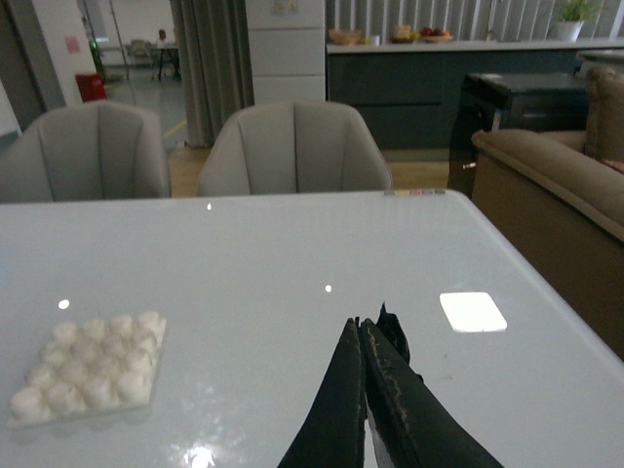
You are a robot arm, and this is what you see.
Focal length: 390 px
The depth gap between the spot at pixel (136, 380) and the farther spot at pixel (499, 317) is 12.0 centimeters.
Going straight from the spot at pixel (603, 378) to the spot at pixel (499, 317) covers 12.4 centimeters.
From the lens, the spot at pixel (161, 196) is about 97.6 centimeters away.
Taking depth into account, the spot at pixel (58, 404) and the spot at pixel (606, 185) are 128.6 centimeters apart.
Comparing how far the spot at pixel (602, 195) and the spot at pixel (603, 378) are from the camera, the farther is the spot at pixel (602, 195).
